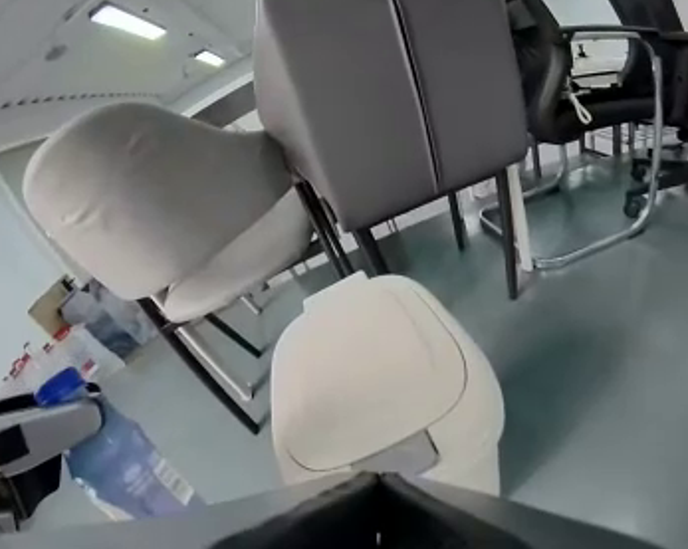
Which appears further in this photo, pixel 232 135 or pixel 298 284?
pixel 298 284

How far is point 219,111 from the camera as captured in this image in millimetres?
608

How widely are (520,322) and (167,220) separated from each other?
81.5 cm

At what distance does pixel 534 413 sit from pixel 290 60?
74.8 cm

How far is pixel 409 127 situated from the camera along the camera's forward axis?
44.3 cm

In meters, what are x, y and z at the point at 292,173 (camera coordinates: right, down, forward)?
(-0.096, -0.187, 0.551)

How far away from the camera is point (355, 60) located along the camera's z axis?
1.207 ft

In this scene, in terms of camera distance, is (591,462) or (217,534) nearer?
(217,534)

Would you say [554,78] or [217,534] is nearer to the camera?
[217,534]

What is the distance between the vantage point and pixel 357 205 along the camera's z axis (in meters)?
0.521

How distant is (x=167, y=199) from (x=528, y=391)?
0.761 metres

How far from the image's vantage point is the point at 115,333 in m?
2.445

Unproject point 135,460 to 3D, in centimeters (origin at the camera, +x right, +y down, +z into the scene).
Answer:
(-15.1, 12.4, 16.6)

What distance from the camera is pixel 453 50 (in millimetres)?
371

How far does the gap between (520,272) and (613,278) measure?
28.8 cm

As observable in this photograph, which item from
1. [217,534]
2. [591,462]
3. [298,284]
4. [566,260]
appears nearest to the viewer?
[217,534]

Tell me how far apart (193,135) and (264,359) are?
34.26 inches

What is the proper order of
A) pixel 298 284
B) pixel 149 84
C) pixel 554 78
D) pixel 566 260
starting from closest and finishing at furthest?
1. pixel 554 78
2. pixel 566 260
3. pixel 298 284
4. pixel 149 84

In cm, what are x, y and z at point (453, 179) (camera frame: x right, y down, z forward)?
(19.4, -17.8, 52.0)

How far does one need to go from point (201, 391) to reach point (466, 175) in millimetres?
1197

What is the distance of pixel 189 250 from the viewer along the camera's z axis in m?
0.448

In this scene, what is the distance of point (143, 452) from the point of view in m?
0.176

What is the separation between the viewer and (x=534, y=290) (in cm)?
78.1
